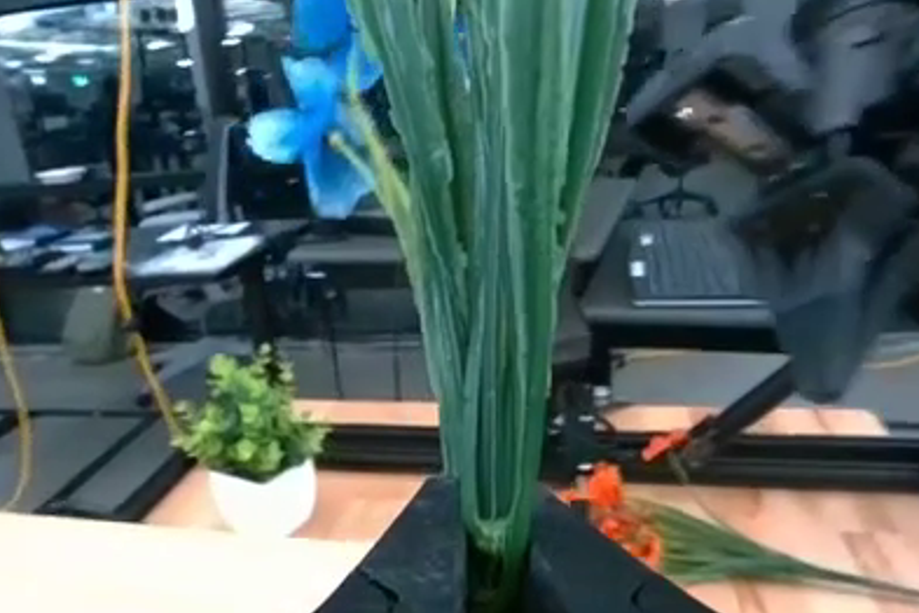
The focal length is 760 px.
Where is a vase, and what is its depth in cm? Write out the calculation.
Pixel: (267, 508)
Edges: (215, 507), (313, 497)
Apparent size = √((313 - 215)² + (507 - 497)²) = 99 px
True size ≈ 8.8 cm
Depth = focal length × true size / apparent size = 760 × 8.8 / 99 = 67.6 cm
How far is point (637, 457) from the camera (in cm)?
72.5
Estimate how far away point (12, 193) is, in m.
3.566
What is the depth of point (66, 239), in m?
2.557
